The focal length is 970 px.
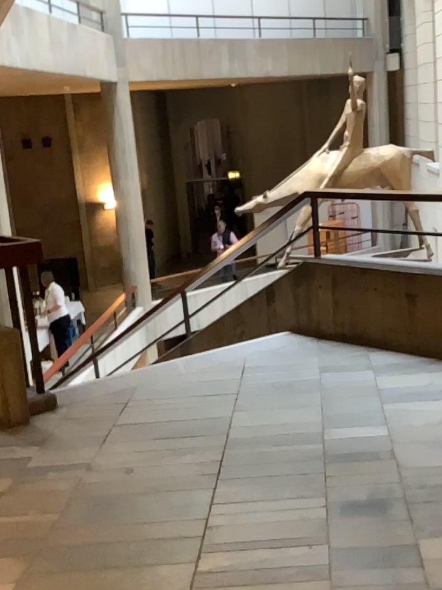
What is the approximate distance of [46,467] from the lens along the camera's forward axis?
4157 mm

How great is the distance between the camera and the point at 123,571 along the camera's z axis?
125 inches

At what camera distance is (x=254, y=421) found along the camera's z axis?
14.8ft

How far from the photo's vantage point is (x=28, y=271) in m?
5.06

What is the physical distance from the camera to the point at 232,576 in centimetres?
307

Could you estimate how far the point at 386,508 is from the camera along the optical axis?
3473mm

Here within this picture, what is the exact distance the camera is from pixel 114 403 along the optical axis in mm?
4986

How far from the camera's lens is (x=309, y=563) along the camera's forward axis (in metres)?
3.12

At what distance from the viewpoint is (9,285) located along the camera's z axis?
16.3 ft
